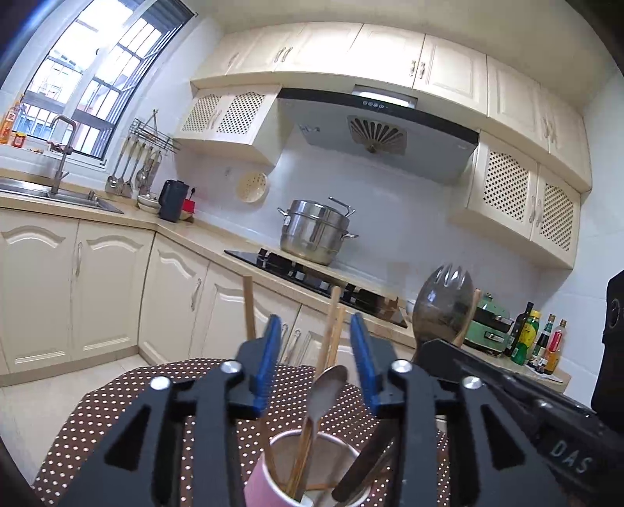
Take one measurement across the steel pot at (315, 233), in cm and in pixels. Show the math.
Physical size ≈ 28.8 cm
Edge pixels: (281, 234), (347, 229)
Size in the image = sqrt((347 - 281)^2 + (234 - 229)^2) = 66 px
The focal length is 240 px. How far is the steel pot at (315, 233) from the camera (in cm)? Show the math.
Depth = focal length * physical size / size in the image = 240 * 28.8 / 66 = 104.7 cm
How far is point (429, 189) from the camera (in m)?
1.195
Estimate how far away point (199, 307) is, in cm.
89.1
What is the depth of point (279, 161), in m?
1.446
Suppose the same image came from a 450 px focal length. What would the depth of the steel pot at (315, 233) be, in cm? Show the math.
Depth = focal length * physical size / size in the image = 450 * 28.8 / 66 = 196.4 cm
